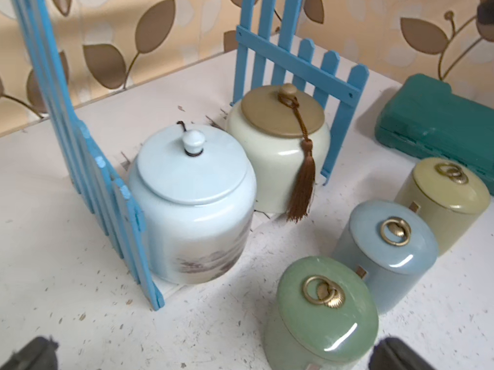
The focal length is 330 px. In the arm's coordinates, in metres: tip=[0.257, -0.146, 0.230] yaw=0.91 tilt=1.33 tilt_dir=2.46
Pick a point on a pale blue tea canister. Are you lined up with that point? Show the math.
Pale blue tea canister: at (386, 246)
Where the gripper would land if lowered vertically: below the image
Gap right in the image ≈ 0.160 m
Gap up in the image ≈ 0.140 m
Image right, in the arm's axes = (cos(yaw), sin(yaw)) = (cos(0.91), sin(0.91)) = (0.614, 0.790)
Image up, in the arm's axes = (-sin(yaw), cos(yaw)) = (-0.790, 0.614)
Move = gap right · image right + gap up · image up = 0.160 · (0.614, 0.790) + 0.140 · (-0.790, 0.614) = (-0.012, 0.212) m
New position = tip + move = (0.257, -0.146) + (-0.012, 0.212) = (0.245, 0.066) m
Distance to move = √((-0.012)² + 0.212²) = 0.212 m
Lined up (within 0.02 m)? 0.212 ≥ 0.02, so no
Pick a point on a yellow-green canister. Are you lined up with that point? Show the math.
Yellow-green canister: at (444, 193)
Where the gripper would land if lowered vertically: below the image
Gap right in the image ≈ 0.253 m
Gap up in the image ≈ 0.209 m
Image right, in the arm's axes = (cos(yaw), sin(yaw)) = (cos(0.91), sin(0.91)) = (0.614, 0.790)
Image up, in the arm's axes = (-sin(yaw), cos(yaw)) = (-0.790, 0.614)
Move = gap right · image right + gap up · image up = 0.253 · (0.614, 0.790) + 0.209 · (-0.790, 0.614) = (-0.010, 0.328) m
New position = tip + move = (0.257, -0.146) + (-0.010, 0.328) = (0.247, 0.182) m
Distance to move = √((-0.010)² + 0.328²) = 0.328 m
Lined up (within 0.02 m)? 0.328 ≥ 0.02, so no
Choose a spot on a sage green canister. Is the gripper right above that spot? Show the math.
Sage green canister: at (321, 331)
Where the gripper would land if lowered vertically: below the image
Gap right in the image ≈ 0.084 m
Gap up in the image ≈ 0.068 m
Image right, in the arm's axes = (cos(yaw), sin(yaw)) = (cos(0.91), sin(0.91)) = (0.614, 0.790)
Image up, in the arm's axes = (-sin(yaw), cos(yaw)) = (-0.790, 0.614)
Move = gap right · image right + gap up · image up = 0.084 · (0.614, 0.790) + 0.068 · (-0.790, 0.614) = (-0.002, 0.108) m
New position = tip + move = (0.257, -0.146) + (-0.002, 0.108) = (0.255, -0.038) m
Distance to move = √((-0.002)² + 0.108²) = 0.108 m
Lined up (within 0.02 m)? 0.108 ≥ 0.02, so no
